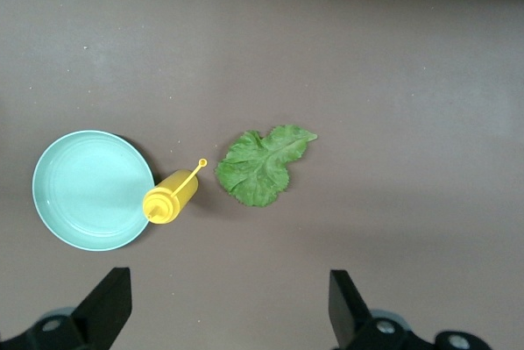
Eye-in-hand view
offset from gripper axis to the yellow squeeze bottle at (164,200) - left: 99 millimeters / down: 26 millimeters
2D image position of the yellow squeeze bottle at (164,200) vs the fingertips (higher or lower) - higher
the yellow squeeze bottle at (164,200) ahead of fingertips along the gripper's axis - 252 millimeters
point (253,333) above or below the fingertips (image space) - below
